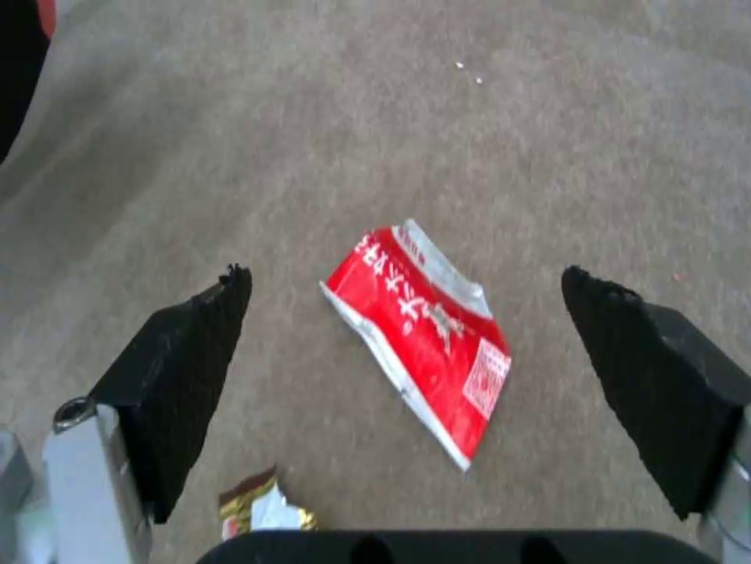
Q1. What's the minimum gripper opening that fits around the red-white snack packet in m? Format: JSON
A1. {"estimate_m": 0.093}

